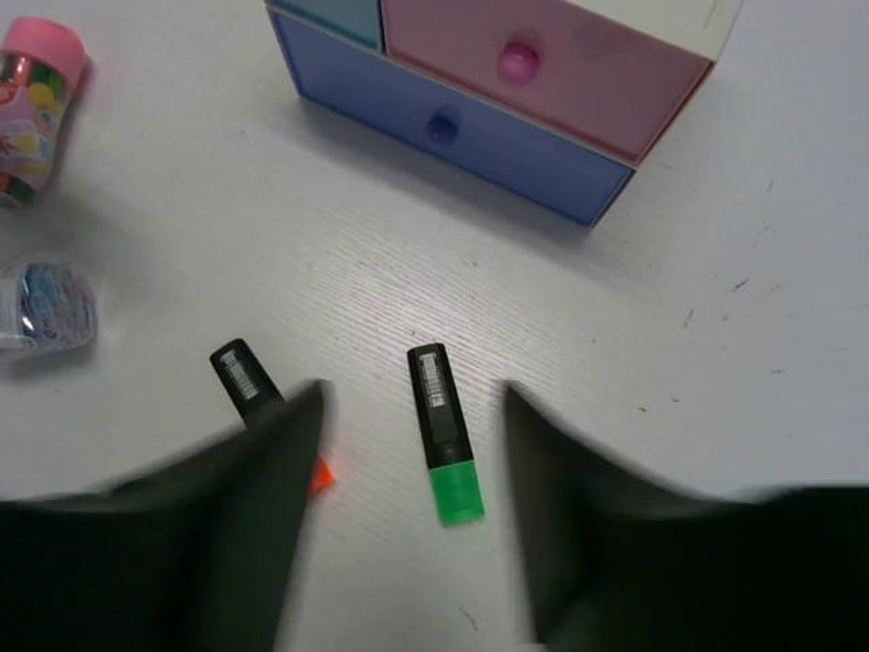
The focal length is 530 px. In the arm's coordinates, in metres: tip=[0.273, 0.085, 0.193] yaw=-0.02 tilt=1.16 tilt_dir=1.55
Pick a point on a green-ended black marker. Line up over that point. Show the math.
Green-ended black marker: at (451, 467)
Spot straight below the gripper: (419, 441)
Offset right in the image ≈ 0.018 m
Offset up in the image ≈ -0.016 m
Image right, in the arm's axes = (cos(yaw), sin(yaw)) = (cos(-0.02), sin(-0.02)) = (1.000, -0.020)
Image up, in the arm's axes = (-sin(yaw), cos(yaw)) = (0.020, 1.000)
Move = offset right × image right + offset up × image up = 0.018 × (1.000, -0.020) + (-0.016) × (0.020, 1.000) = (0.018, -0.016) m
New position = tip + move = (0.273, 0.085) + (0.018, -0.016) = (0.291, 0.069) m
Distance to move = √(0.018² + (-0.016)²) = 0.024 m
Lined up before moving (within 0.02 m)? 0.024 ≥ 0.02, so no
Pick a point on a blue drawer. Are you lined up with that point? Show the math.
Blue drawer: at (357, 82)
Spot straight below the gripper: (419, 441)
Offset right in the image ≈ -0.042 m
Offset up in the image ≈ 0.215 m
Image right, in the arm's axes = (cos(yaw), sin(yaw)) = (cos(-0.02), sin(-0.02)) = (1.000, -0.020)
Image up, in the arm's axes = (-sin(yaw), cos(yaw)) = (0.020, 1.000)
Move = offset right × image right + offset up × image up = -0.042 × (1.000, -0.020) + 0.215 × (0.020, 1.000) = (-0.038, 0.216) m
New position = tip + move = (0.273, 0.085) + (-0.038, 0.216) = (0.235, 0.301) m
Distance to move = √((-0.038)² + 0.216²) = 0.219 m
Lined up (within 0.02 m)? 0.219 ≥ 0.02, so no
